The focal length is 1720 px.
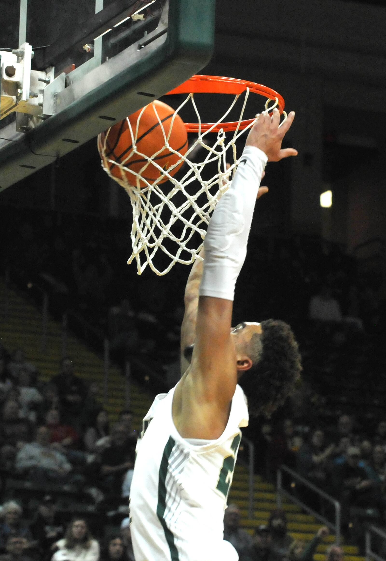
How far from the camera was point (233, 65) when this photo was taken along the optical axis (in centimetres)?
2414

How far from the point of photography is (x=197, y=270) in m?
5.99

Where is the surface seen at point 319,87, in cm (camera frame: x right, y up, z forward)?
(189, 288, 2577)

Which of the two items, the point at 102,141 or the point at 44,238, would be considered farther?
the point at 44,238

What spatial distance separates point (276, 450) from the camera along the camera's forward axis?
18702 millimetres

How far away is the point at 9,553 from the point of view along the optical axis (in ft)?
40.9

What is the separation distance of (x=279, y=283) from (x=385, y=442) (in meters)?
6.74

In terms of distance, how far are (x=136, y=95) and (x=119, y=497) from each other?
10663 millimetres

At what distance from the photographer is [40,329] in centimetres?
2366

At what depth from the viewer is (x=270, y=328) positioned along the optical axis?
4.97 metres

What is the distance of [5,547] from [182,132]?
7.20 meters

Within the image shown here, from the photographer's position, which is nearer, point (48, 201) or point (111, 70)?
point (111, 70)

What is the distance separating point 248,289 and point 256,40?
365 cm

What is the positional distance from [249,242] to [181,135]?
20326mm

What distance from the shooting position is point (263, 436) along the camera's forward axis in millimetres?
19159

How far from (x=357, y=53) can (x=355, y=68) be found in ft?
1.06

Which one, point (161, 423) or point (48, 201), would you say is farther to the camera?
point (48, 201)

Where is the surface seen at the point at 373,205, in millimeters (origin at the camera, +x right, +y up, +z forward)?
(3038, 1259, 29066)

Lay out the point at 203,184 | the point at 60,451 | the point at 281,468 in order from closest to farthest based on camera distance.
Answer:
the point at 203,184 < the point at 60,451 < the point at 281,468

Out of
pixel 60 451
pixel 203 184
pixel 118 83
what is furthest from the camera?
pixel 60 451

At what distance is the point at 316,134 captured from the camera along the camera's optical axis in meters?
26.4

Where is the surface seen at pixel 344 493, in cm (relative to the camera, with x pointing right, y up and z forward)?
(154, -216, 1748)

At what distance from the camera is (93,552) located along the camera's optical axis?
42.2ft
